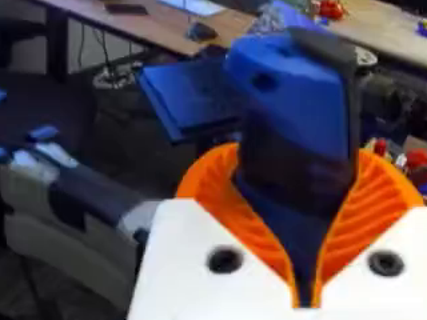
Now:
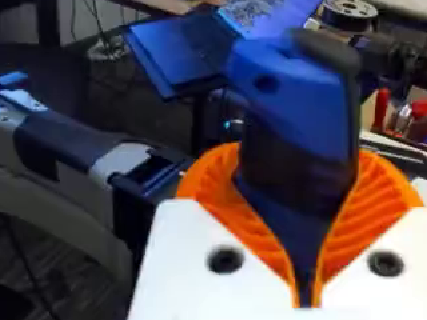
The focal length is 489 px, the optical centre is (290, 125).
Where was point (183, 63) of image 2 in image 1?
[192, 107]
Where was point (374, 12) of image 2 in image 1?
[374, 60]
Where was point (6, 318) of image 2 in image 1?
out of view
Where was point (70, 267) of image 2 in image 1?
[64, 296]
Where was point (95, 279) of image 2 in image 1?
[89, 309]
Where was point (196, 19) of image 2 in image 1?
[206, 63]
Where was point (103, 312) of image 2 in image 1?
out of view
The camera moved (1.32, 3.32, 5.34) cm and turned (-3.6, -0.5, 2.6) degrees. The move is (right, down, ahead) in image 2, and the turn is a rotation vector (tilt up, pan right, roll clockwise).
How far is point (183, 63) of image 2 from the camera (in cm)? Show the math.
In image 1: (192, 107)
Lens distortion: small
With the camera's turn undone = (192, 107) rotated by (3.6, 0.5, -2.6) degrees = (195, 81)
Shift in y = 81 − 63 = 18 px
Pixels from centre = 81 − 125 = -44 px
Depth = (focal length × move down − pixels from centre × move ahead) ÷ shift = (489 × 3.32 − (-44) × 5.34) ÷ 18 = (1623.48 − (-234.96)) ÷ 18 = 1858.44 ÷ 18 = 103.2 cm
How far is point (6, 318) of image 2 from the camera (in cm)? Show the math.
In image 1: out of view, so can't triangulate
Estimated depth ≈ 141.8 cm
